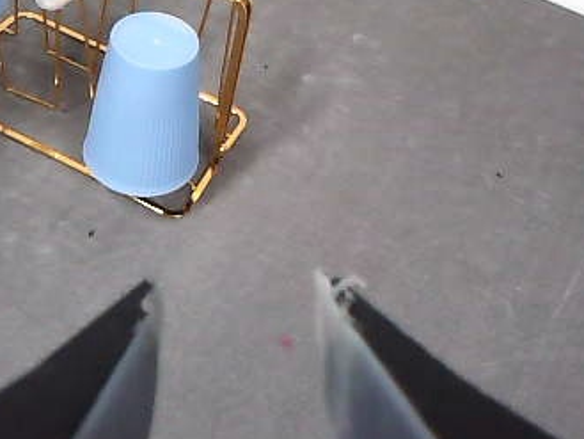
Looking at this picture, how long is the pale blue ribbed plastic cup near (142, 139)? It measures roughly 124mm.
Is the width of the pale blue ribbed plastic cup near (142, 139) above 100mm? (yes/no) no
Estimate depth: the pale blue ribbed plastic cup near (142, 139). Maybe 512mm.
